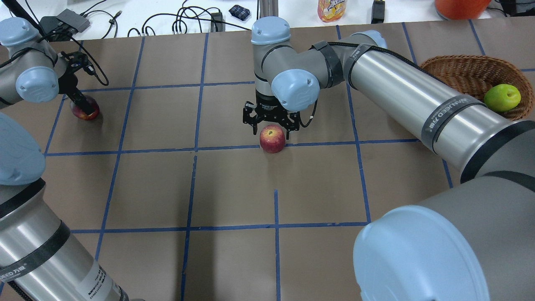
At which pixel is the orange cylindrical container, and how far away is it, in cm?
(455, 10), 110.0 cm
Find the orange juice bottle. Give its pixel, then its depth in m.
(328, 10), 1.148 m
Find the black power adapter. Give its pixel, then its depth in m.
(378, 9), 1.162 m
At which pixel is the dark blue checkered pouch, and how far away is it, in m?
(240, 13), 1.211 m
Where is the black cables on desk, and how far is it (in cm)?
(86, 12), 127.7 cm
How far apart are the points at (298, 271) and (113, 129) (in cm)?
71.8
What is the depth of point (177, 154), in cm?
89.7
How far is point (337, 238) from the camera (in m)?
0.767
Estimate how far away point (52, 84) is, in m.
0.646
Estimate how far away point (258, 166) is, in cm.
86.0
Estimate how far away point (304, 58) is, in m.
0.516
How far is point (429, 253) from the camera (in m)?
0.204
